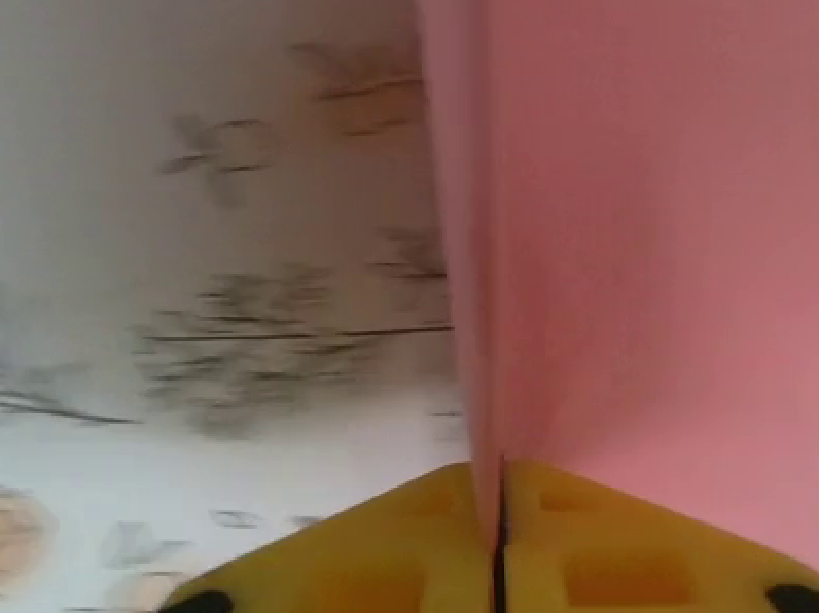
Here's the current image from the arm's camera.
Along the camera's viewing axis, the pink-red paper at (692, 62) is 98 mm out.
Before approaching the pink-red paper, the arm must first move 24 mm to the right and 44 mm up.
